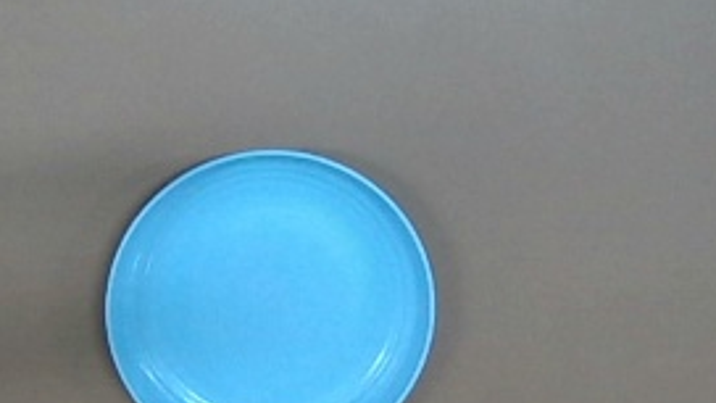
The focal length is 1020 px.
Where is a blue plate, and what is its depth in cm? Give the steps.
Pixel: (269, 306)
Edges: (103, 309), (435, 309)
Size in pixels = 435 - 103 = 332 px
Physical size ≈ 19.8 cm
Depth = focal length * physical size / size in pixels = 1020 * 19.8 / 332 = 60.8 cm
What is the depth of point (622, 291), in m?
0.638
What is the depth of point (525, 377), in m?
0.645
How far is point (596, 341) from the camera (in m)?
0.643
